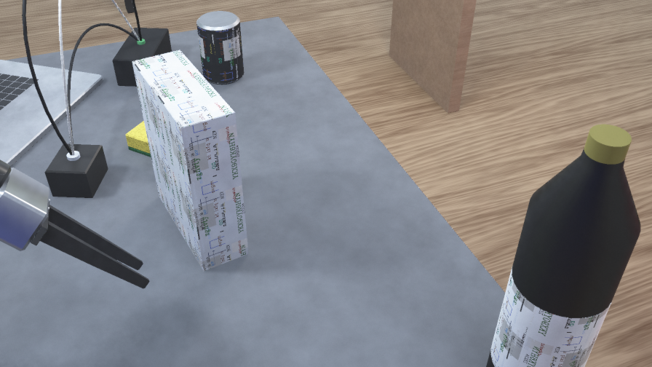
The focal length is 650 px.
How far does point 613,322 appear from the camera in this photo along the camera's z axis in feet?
5.111

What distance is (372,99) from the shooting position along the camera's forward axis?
93.01 inches

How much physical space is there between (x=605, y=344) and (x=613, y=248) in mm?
1144

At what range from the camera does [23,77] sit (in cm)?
114.7

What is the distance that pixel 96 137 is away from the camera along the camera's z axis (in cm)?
102.4

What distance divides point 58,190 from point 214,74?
0.360m

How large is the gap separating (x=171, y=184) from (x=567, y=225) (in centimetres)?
48.6

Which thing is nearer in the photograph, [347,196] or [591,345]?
[591,345]

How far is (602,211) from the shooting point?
49.2 centimetres

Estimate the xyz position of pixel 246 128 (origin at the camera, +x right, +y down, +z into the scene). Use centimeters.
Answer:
(-12.9, -8.9, 104.7)

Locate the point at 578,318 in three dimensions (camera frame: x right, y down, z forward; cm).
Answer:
(21.3, 11.4, 54.6)

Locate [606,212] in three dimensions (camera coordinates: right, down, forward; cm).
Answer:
(21.3, 2.2, 49.2)

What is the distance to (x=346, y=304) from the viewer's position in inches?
29.88

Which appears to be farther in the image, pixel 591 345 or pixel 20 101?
pixel 20 101

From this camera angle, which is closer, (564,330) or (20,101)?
(564,330)

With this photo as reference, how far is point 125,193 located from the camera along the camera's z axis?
3.007ft

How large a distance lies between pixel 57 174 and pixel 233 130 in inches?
12.70

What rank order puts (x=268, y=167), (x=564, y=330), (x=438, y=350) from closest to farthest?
(x=564, y=330) < (x=438, y=350) < (x=268, y=167)

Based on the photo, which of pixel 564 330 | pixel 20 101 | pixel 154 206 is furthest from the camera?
pixel 20 101

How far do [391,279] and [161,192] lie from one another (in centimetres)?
33.3

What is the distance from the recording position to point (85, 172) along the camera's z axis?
2.885 feet

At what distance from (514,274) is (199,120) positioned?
1.146ft

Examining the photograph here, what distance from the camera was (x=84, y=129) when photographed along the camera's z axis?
1.041m
